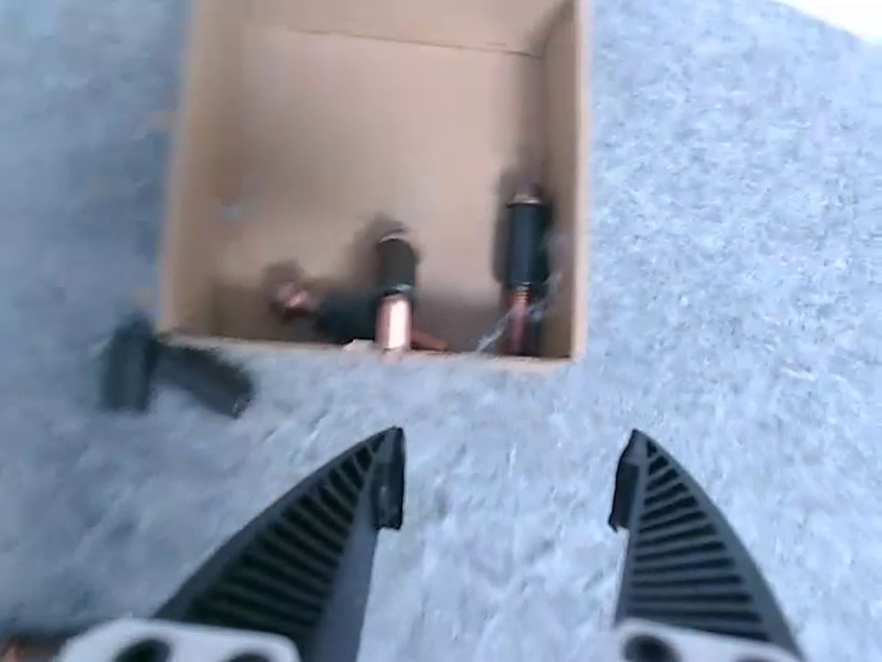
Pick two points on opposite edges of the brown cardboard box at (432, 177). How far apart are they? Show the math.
Physical size ~ 15.1 cm
Endpoints: (173, 170), (587, 182)
Size in pixels = sqrt((587 - 173)**2 + (182 - 170)**2) = 414 px
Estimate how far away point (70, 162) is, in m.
0.271
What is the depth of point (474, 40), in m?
0.285
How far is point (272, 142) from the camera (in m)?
0.278
